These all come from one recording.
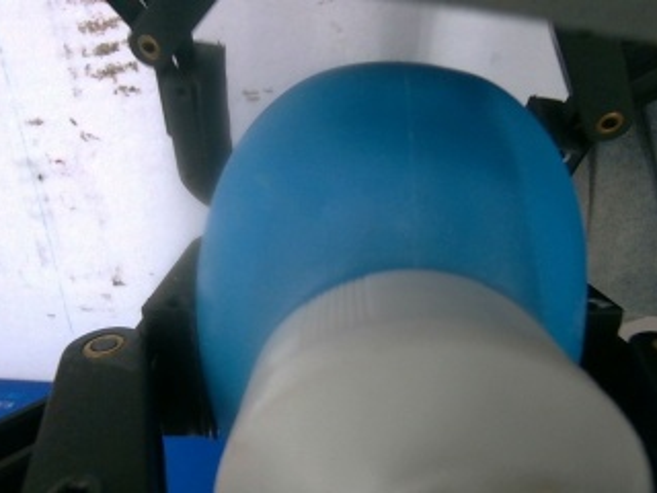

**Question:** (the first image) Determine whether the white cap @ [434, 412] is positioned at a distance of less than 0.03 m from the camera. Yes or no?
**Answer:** no

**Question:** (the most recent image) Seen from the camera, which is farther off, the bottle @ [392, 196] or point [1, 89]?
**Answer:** point [1, 89]

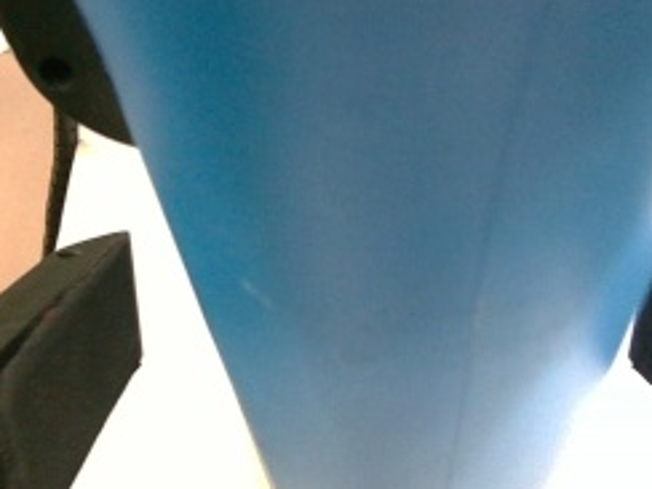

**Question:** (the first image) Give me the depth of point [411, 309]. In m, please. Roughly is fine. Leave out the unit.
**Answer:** 0.06

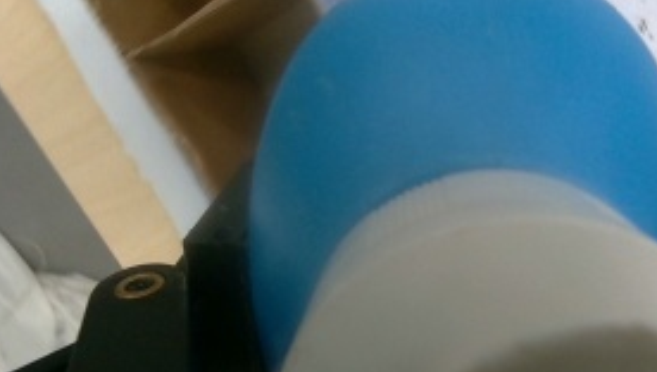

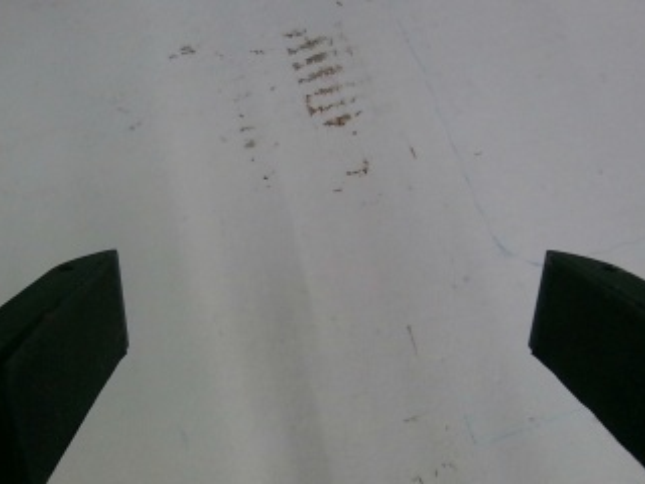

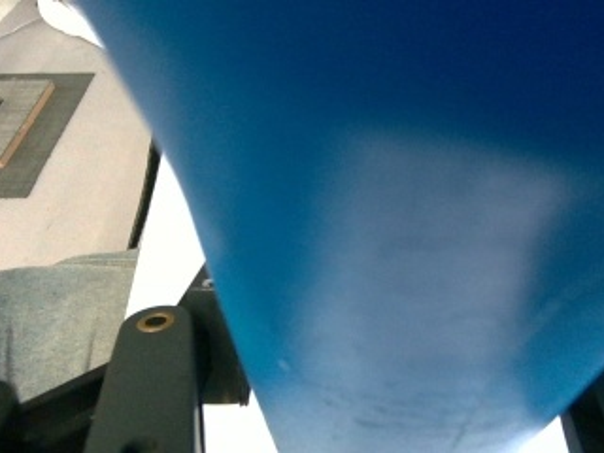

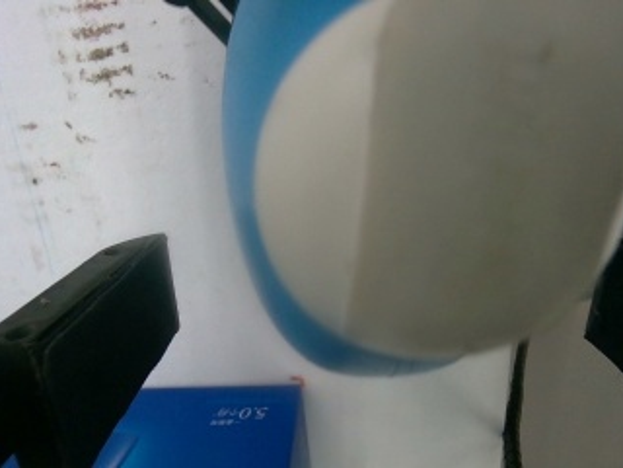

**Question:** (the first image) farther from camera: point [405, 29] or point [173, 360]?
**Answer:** point [405, 29]

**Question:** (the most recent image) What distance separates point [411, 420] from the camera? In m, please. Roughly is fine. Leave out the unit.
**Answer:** 0.29

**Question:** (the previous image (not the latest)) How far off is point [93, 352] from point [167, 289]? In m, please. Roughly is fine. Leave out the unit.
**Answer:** 0.15

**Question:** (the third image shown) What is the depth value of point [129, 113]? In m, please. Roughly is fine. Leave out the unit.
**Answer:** 0.46

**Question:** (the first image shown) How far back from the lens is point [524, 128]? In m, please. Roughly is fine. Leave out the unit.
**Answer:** 0.09

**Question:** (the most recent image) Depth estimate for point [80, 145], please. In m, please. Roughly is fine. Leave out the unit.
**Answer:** 0.25

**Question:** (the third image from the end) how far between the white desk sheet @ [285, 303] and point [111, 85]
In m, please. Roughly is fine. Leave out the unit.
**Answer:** 0.17

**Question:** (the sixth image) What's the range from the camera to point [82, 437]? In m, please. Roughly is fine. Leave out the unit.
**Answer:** 0.07

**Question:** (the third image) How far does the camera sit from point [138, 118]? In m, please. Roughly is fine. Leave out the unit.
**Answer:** 0.46

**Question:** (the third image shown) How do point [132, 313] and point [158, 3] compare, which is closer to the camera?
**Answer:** point [132, 313]

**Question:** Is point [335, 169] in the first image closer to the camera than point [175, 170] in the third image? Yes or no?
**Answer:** yes

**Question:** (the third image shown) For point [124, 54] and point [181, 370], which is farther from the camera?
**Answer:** point [124, 54]

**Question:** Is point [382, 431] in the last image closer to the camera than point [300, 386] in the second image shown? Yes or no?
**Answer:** no

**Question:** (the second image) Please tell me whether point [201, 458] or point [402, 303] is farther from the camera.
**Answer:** point [201, 458]

